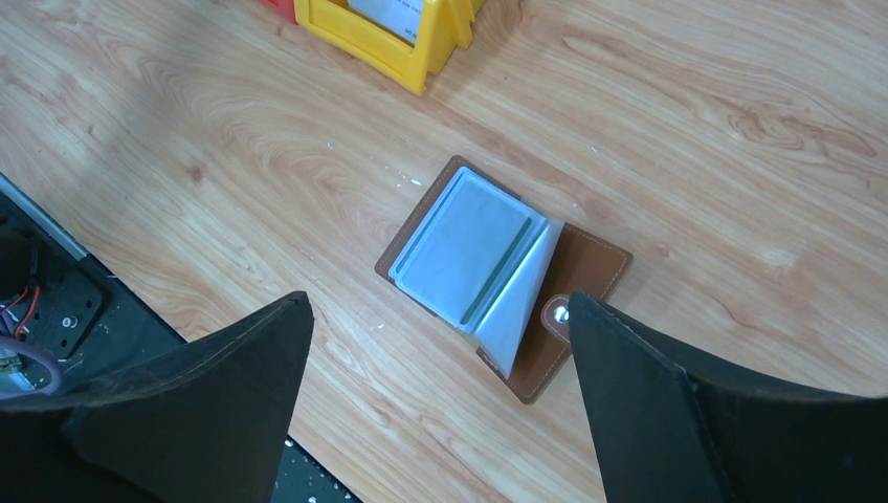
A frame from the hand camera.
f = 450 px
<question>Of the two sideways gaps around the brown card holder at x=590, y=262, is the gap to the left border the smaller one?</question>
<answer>No</answer>
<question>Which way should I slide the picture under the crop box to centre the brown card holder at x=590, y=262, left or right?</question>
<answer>Left</answer>
